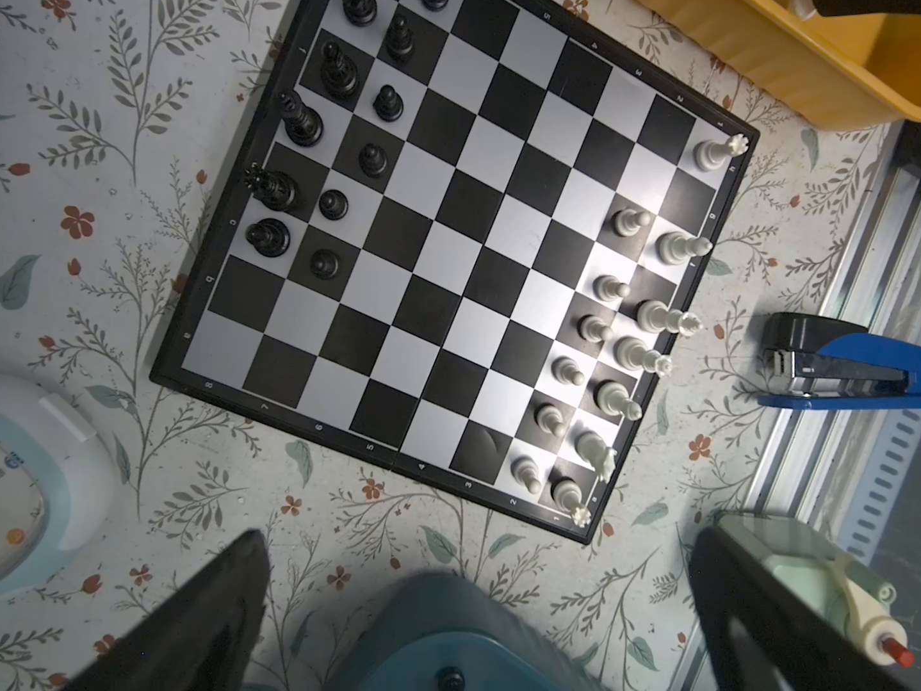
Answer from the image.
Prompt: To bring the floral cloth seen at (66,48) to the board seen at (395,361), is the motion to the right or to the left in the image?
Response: right

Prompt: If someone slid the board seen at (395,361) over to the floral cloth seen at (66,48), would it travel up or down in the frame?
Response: up

